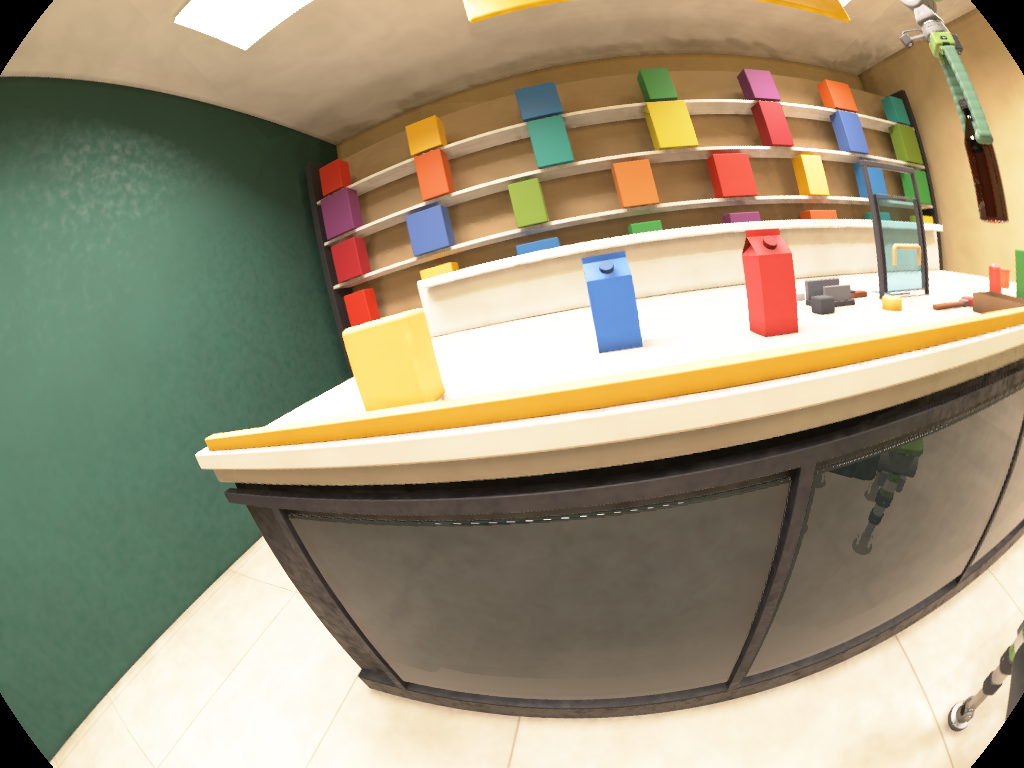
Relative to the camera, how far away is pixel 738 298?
1.133 metres

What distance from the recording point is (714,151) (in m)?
1.952

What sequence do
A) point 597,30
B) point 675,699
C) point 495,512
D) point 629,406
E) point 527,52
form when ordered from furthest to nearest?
1. point 527,52
2. point 597,30
3. point 675,699
4. point 495,512
5. point 629,406

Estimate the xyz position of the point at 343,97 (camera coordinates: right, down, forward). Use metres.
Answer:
(-1.476, -2.509, 2.208)

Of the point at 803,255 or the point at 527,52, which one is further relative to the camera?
the point at 527,52

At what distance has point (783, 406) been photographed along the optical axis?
338 millimetres

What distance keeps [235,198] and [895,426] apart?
3360mm

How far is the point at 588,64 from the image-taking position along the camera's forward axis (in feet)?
7.878

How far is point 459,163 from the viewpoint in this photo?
254.2 cm

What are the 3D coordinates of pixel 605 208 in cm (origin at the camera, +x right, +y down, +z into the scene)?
(71.4, -134.0, 246.8)

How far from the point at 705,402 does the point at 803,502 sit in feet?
0.872

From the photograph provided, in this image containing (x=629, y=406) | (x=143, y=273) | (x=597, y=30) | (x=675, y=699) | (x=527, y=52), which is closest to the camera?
(x=629, y=406)

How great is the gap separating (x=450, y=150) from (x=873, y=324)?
2769mm

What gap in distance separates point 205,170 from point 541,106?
2440 mm

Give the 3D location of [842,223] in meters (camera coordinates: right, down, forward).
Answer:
(1.726, -0.838, 1.181)

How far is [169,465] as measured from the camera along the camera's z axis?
131.2 cm

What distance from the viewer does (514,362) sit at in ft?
2.831

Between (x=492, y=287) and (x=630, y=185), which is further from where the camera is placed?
(x=630, y=185)

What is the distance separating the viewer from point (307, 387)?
8.452ft

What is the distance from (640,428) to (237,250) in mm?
2792

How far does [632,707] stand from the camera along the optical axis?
0.624m

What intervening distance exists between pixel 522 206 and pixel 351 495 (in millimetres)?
2272

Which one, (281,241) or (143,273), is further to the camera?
(281,241)
